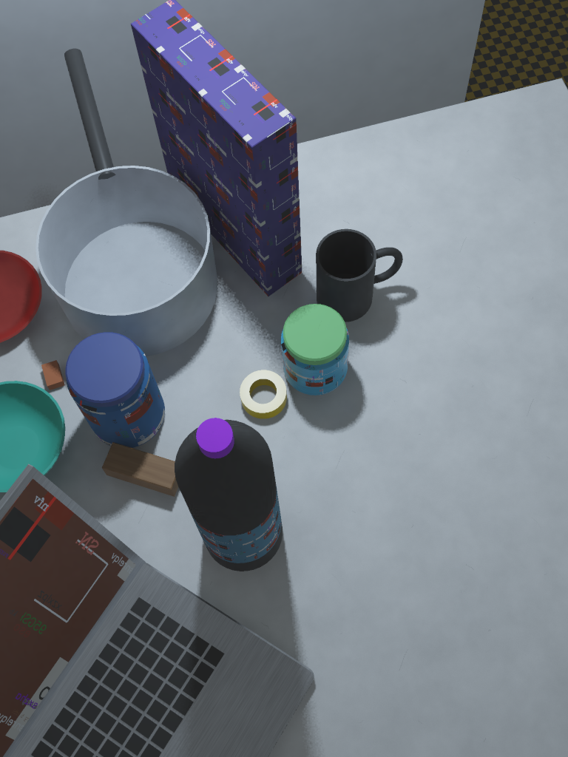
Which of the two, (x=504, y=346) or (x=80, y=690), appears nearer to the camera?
(x=80, y=690)

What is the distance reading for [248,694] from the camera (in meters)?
0.988

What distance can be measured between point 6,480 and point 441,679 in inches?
20.75

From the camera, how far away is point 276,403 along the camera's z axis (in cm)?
111.0

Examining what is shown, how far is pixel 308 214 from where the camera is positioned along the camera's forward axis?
1.235m

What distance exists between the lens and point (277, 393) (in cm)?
111.4

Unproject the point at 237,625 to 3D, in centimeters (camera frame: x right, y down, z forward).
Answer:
(-5.0, 26.1, 101.7)

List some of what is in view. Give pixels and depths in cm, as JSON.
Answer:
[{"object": "jar", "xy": [315, 349], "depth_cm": 104.9}]

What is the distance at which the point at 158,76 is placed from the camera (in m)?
1.014

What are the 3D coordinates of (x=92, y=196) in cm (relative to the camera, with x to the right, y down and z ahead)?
(-23.2, -22.1, 116.2)

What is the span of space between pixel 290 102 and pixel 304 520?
83.7 cm

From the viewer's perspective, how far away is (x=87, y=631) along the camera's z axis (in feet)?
3.309

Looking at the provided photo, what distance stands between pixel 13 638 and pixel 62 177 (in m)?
0.931

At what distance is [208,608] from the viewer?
102.5cm

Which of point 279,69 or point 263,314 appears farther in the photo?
point 279,69

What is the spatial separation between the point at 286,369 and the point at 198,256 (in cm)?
21.0

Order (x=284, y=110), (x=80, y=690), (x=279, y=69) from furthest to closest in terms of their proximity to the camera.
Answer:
(x=279, y=69), (x=80, y=690), (x=284, y=110)

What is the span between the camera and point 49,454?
3.624ft
